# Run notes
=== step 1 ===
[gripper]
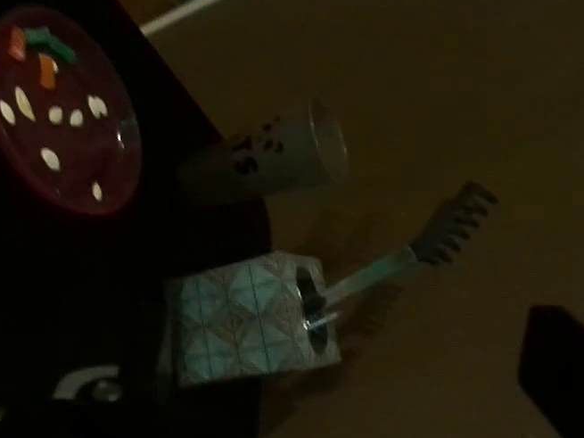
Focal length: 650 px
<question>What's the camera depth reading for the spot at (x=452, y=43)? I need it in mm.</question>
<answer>932 mm</answer>
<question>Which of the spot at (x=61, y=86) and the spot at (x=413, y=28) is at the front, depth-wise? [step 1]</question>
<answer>the spot at (x=61, y=86)</answer>
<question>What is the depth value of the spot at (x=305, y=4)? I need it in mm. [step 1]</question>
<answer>1151 mm</answer>
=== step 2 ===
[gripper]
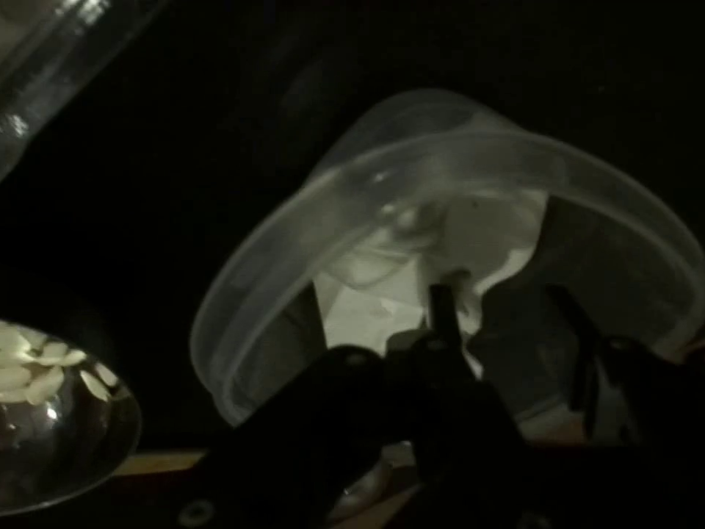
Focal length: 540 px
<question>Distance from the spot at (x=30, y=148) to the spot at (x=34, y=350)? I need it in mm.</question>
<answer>90 mm</answer>
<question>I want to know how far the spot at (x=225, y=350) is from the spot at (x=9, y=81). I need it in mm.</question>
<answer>87 mm</answer>
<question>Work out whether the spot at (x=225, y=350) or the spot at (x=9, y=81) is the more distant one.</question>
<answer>the spot at (x=225, y=350)</answer>
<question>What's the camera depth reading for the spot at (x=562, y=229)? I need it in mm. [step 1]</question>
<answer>717 mm</answer>
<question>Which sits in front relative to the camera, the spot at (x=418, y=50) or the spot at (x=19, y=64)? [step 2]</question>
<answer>the spot at (x=19, y=64)</answer>
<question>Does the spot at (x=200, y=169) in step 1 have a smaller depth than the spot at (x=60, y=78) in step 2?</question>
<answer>nope</answer>
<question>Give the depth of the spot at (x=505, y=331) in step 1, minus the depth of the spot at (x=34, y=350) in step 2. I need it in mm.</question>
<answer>439 mm</answer>
